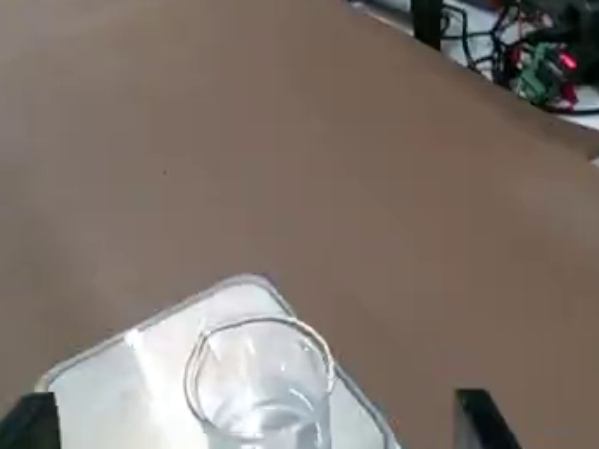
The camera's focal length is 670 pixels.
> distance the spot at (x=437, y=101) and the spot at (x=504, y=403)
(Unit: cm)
30.1
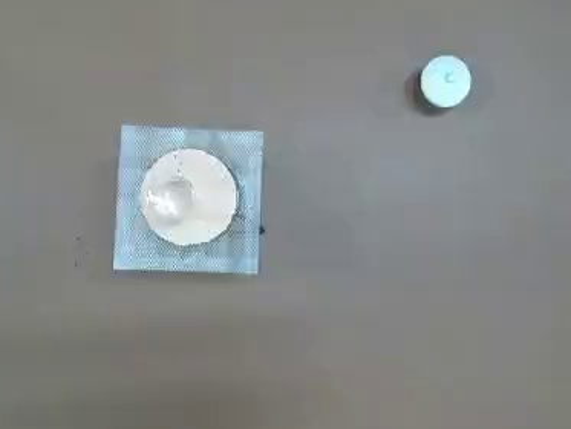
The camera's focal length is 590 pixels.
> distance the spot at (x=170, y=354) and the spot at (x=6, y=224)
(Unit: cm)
22.8
